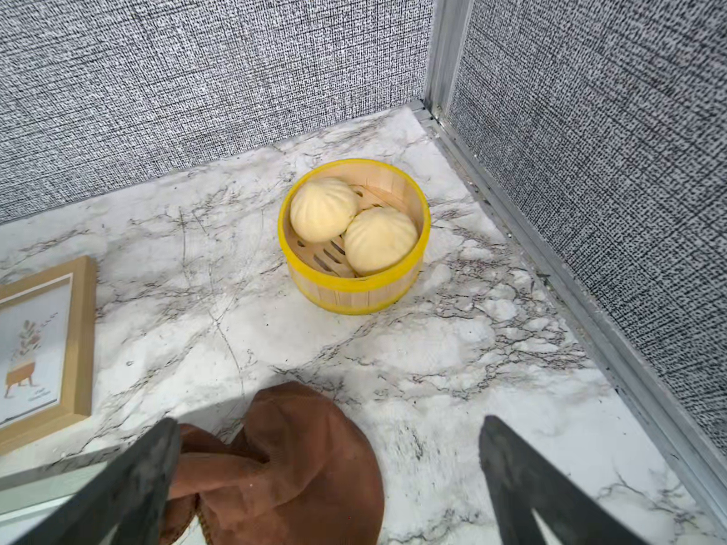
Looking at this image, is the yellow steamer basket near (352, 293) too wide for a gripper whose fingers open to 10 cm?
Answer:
Yes
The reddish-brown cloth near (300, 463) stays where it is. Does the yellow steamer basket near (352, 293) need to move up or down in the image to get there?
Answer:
Down
